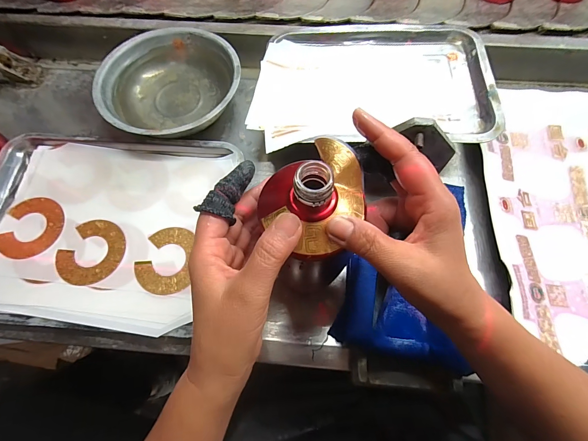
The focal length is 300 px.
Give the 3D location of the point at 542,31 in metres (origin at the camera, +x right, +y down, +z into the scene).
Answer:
(0.407, -0.309, 0.489)

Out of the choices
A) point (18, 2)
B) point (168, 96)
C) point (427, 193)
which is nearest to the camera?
point (427, 193)

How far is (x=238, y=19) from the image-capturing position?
19.45 inches

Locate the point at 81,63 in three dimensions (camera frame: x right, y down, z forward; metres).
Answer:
(-0.403, -0.296, 0.564)

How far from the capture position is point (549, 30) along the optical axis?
0.48 metres

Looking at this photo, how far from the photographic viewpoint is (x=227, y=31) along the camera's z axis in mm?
481

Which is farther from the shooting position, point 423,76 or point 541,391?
point 423,76

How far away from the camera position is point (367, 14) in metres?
0.50

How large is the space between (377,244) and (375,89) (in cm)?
31.6

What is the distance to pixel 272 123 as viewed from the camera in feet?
1.27

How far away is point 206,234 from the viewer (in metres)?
0.21

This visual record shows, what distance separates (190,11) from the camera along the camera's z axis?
504 mm

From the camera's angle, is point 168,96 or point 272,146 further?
point 168,96

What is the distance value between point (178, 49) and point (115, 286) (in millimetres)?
376

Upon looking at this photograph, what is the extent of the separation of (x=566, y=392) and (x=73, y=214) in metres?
0.54

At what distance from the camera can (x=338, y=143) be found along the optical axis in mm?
213

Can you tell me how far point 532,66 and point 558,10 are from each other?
0.12m

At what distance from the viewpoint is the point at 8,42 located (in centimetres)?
53.2

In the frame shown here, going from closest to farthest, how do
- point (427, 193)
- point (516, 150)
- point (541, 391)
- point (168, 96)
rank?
1. point (427, 193)
2. point (541, 391)
3. point (516, 150)
4. point (168, 96)

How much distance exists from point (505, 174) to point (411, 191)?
293mm

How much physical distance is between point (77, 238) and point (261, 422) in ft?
1.14

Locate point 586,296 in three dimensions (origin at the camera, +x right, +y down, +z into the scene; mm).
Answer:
(338, 88, 344)

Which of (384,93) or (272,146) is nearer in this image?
(272,146)
